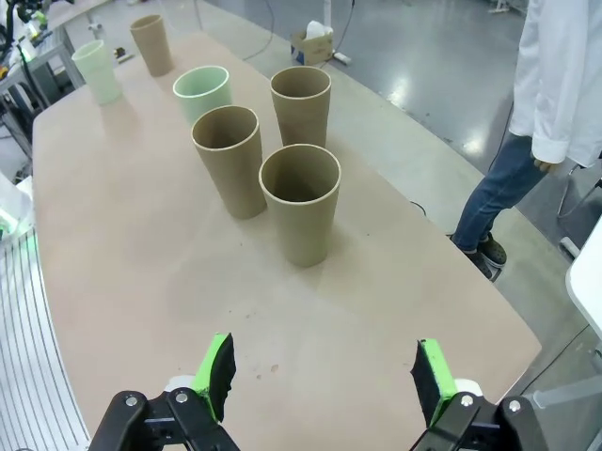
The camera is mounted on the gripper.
What distance is the surface at (494,194) from the camera at in cm?
100.3 centimetres
So how far away from us is the surface at (63,222) in this picture in cm?
54.5 centimetres
I'd like the distance from the camera to the surface at (317,144). Answer in cm.
51.2 centimetres
